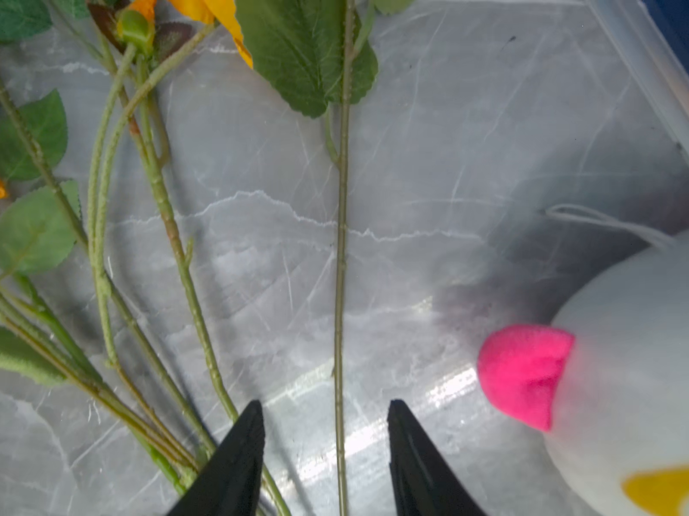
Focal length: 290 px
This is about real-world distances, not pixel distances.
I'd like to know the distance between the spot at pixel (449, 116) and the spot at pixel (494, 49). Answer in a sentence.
distance from the spot at pixel (449, 116) to the spot at pixel (494, 49) is roughly 36 mm
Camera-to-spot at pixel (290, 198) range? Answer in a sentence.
The spot at pixel (290, 198) is at a depth of 154 mm.
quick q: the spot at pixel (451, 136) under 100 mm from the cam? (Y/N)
N
